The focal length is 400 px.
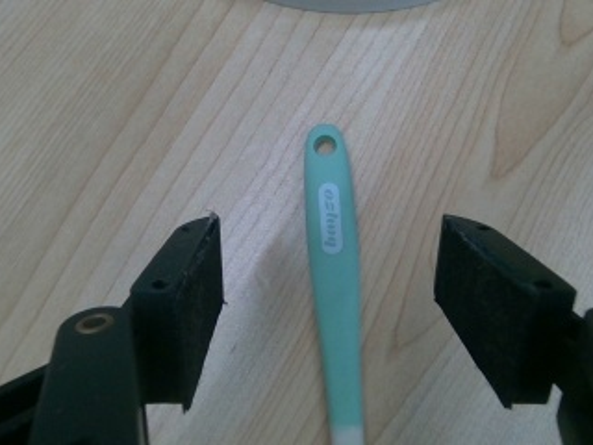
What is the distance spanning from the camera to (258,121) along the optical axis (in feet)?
0.502

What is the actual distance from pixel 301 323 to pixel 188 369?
0.076m

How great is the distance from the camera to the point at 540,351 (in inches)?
2.76

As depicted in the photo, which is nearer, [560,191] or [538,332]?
[538,332]

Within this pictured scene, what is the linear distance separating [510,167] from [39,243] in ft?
0.591

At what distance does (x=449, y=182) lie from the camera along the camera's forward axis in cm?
14.7

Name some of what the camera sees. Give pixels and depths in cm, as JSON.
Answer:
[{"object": "spatula", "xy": [336, 269], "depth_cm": 13.9}]

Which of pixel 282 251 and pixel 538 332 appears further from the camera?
pixel 282 251

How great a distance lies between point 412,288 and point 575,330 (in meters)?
0.077

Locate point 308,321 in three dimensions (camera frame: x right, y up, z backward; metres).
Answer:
(0.004, -0.036, -0.146)

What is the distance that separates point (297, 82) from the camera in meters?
0.153

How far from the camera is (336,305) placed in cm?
13.8

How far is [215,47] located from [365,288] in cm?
10.9

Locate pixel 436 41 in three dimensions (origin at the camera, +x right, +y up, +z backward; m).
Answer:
(0.052, 0.068, -0.151)

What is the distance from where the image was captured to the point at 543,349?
0.229 feet

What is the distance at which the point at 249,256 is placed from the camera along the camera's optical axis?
149 mm

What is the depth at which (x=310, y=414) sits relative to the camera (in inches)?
5.63
